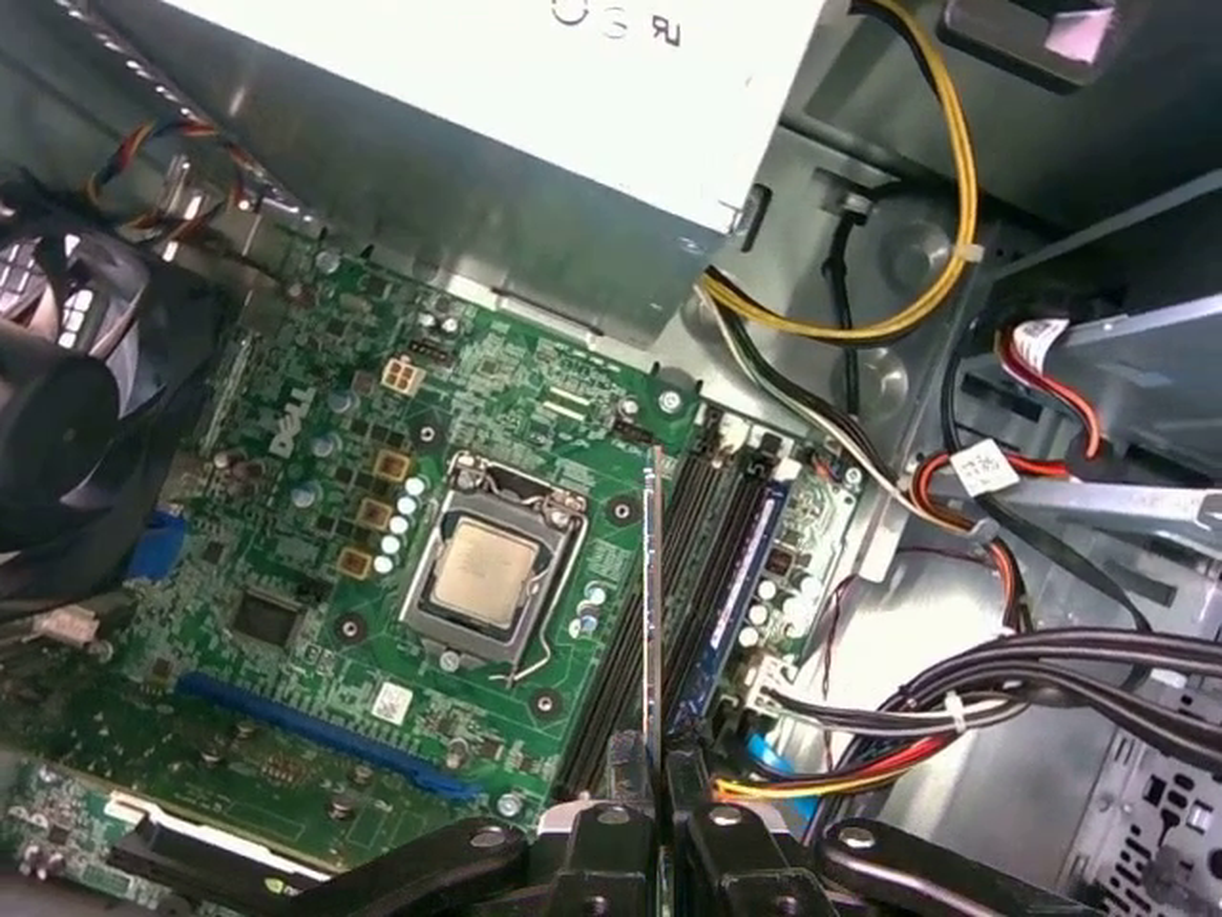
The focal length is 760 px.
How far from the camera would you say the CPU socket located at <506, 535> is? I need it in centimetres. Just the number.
26.9
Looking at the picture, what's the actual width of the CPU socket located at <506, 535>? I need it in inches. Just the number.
2.0
